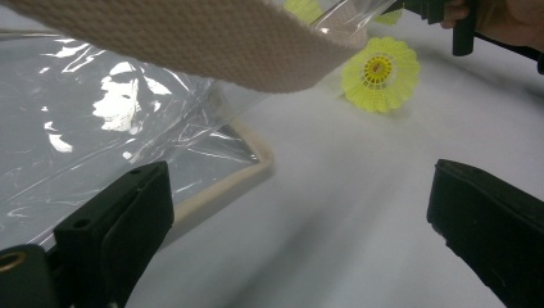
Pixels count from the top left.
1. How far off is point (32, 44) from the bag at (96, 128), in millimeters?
126 mm
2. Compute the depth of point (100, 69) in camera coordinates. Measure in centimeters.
22.5 cm
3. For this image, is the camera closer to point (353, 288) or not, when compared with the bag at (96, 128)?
Yes
